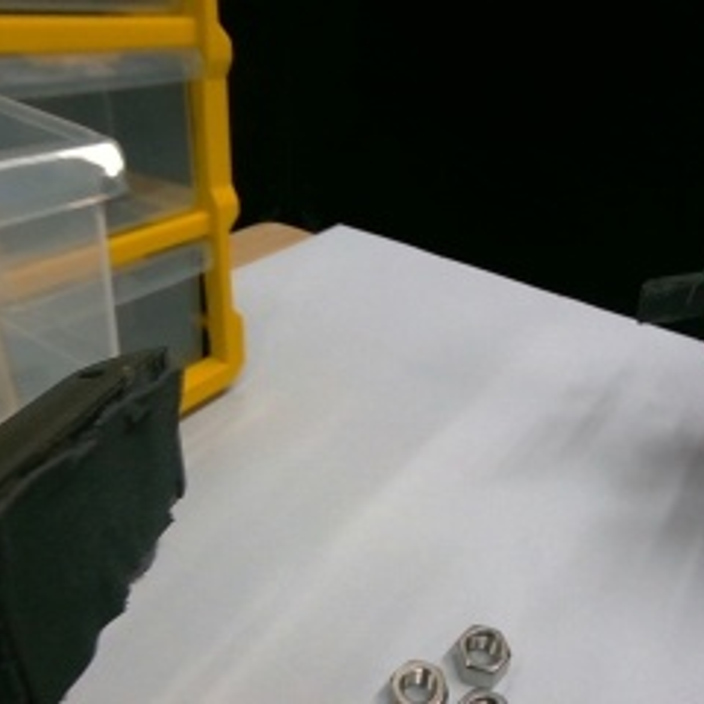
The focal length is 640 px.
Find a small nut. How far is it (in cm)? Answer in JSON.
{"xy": [482, 649], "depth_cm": 27.1}
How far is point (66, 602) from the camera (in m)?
0.066
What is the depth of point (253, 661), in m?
0.257
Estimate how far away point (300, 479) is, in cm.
34.9
